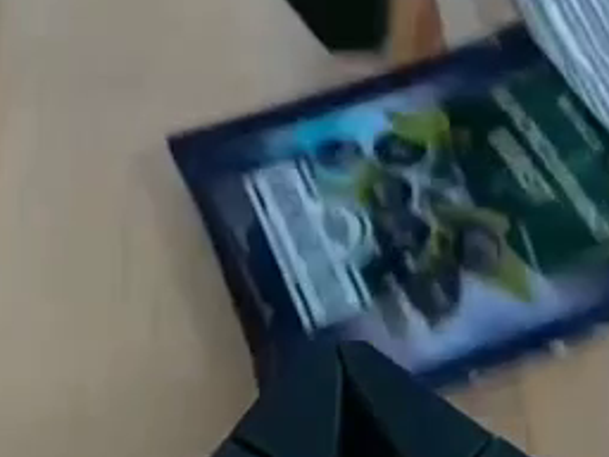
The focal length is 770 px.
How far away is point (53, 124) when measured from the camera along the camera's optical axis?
0.16m

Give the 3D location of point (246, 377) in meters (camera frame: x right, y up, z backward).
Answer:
(-0.009, -0.024, -0.124)

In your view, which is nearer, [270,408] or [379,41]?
[270,408]

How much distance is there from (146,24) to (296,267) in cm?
7.7

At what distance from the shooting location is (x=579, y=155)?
14.1cm

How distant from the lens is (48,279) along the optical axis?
13.7 centimetres

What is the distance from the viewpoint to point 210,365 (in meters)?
0.12

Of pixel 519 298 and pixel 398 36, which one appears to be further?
pixel 398 36

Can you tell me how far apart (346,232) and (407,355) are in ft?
0.08

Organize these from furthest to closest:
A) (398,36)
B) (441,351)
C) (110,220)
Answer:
1. (398,36)
2. (110,220)
3. (441,351)

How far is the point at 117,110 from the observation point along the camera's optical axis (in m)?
0.16

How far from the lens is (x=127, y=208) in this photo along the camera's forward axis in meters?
0.14

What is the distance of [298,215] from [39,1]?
0.304ft

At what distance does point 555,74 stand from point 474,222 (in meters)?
0.04

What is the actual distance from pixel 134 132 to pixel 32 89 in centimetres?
2.9

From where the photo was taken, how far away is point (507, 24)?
16.3cm

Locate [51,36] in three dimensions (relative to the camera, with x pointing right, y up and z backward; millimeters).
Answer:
(-58, 44, -174)

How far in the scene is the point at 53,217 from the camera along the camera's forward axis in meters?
0.14

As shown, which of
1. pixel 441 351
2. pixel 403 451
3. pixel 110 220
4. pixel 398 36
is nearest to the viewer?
pixel 403 451

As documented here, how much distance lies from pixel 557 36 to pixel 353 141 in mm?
50

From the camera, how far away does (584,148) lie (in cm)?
14.3

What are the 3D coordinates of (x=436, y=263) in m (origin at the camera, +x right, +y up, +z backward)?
(0.022, -0.006, -0.129)

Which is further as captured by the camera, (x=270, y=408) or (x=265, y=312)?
(x=265, y=312)
